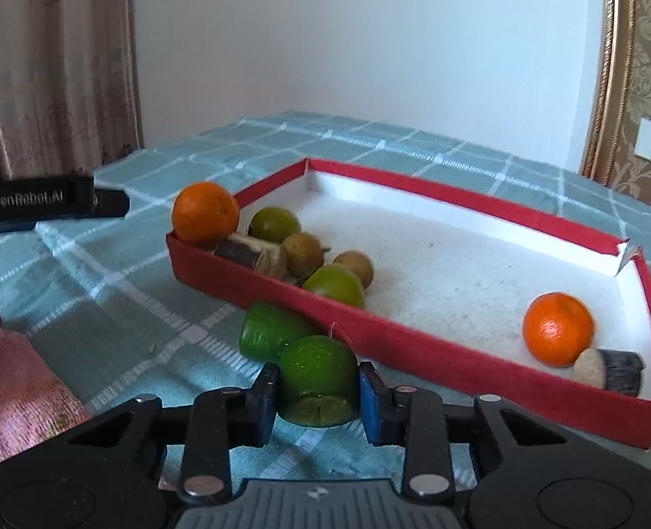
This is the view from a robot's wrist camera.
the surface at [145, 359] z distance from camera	18.4 centimeters
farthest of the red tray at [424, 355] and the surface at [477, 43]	The surface at [477, 43]
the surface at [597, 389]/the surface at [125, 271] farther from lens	The surface at [125, 271]
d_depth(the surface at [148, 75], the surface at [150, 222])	64.2 centimeters
